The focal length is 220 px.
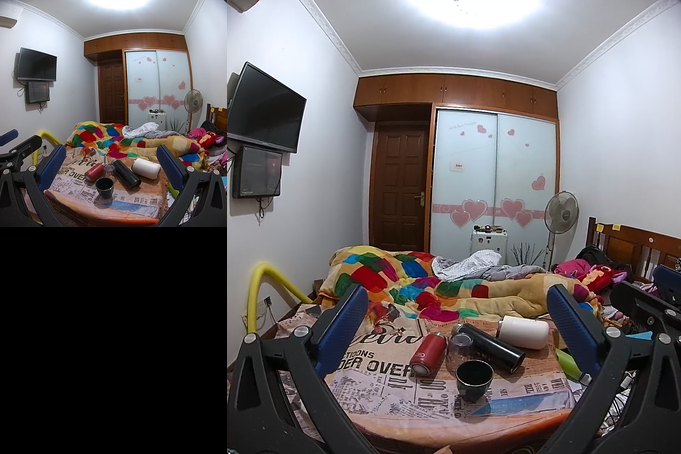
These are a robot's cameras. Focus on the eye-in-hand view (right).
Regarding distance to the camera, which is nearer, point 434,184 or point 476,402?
point 476,402

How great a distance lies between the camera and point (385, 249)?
3.036 meters

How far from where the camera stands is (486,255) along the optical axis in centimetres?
137.3

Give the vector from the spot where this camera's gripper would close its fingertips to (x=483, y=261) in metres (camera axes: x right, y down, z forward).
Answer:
(0.169, 0.166, 1.103)

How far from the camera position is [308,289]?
5.012ft

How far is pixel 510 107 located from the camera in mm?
2189

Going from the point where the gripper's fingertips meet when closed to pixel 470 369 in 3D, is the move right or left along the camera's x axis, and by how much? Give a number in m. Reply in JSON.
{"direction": "right", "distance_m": 0.031}

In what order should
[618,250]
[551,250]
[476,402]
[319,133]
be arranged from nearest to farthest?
[476,402] < [618,250] < [319,133] < [551,250]

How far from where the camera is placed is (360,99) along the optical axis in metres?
2.114

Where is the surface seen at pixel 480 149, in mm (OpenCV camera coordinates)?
(291, -870, 2299)

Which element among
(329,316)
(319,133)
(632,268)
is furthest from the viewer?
(319,133)

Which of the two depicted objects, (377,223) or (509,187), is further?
(377,223)

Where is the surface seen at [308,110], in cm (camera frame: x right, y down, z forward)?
(-121.8, -96.1, 128.7)

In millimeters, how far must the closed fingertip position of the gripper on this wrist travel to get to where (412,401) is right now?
396

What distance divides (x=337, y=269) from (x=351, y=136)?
197.1cm

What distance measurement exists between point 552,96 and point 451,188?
1815mm

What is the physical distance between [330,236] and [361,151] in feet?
4.330

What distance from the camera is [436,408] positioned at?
0.317m

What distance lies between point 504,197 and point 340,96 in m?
2.167

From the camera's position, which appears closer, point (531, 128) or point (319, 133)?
point (319, 133)

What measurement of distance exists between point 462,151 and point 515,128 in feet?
2.264

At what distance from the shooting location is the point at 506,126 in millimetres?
2250

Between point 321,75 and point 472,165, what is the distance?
73.59 inches

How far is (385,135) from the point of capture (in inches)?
111.02

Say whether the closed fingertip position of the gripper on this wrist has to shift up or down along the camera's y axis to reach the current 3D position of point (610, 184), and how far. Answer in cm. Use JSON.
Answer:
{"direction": "up", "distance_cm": 37.8}

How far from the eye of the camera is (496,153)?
90.65 inches

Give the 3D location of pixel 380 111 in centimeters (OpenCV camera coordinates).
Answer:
(-94.8, -147.9, 235.1)
